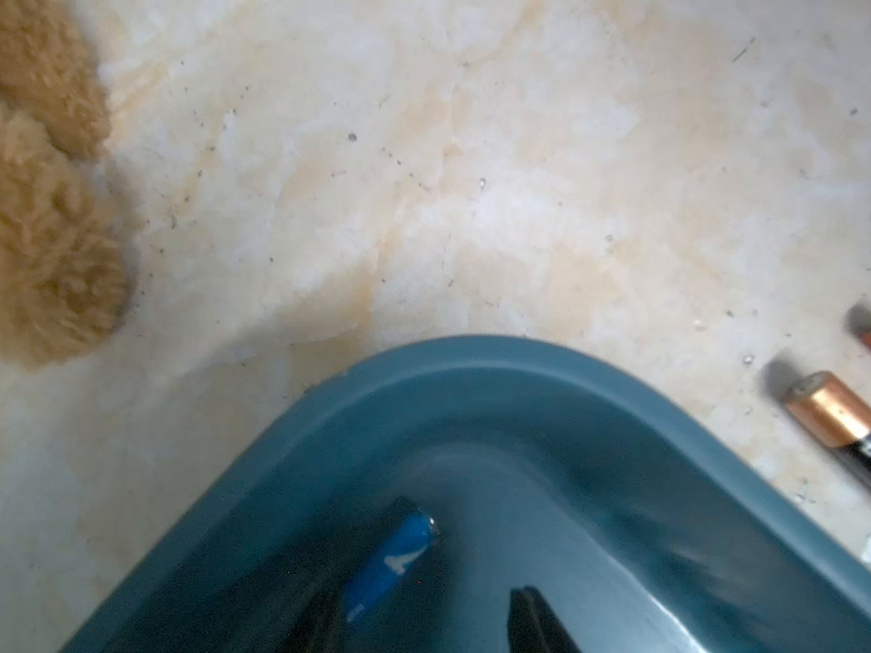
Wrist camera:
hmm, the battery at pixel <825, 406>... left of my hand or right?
Right
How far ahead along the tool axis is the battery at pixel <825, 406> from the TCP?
3.8 centimeters
